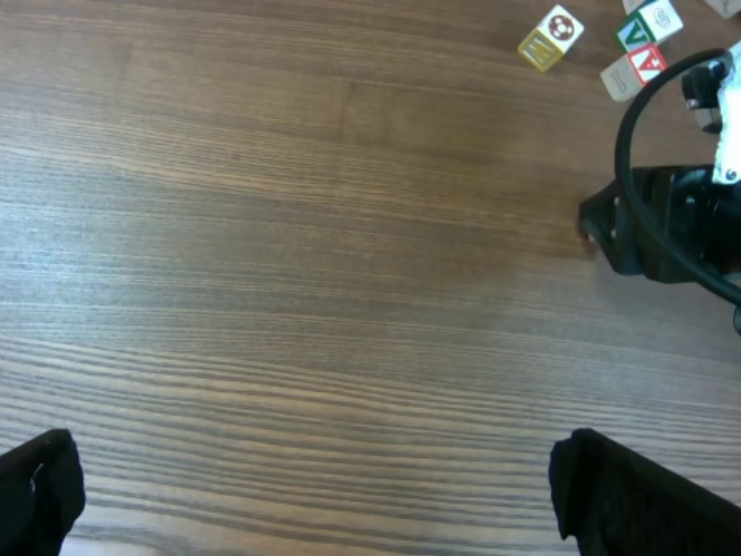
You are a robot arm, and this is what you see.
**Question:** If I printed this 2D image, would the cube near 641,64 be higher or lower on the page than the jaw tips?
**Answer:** higher

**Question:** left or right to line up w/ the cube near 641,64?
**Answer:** right

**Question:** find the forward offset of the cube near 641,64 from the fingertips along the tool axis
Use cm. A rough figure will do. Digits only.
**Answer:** 36

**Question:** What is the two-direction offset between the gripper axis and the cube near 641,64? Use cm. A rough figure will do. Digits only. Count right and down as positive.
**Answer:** [25, -5]

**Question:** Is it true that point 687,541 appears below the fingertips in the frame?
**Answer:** yes

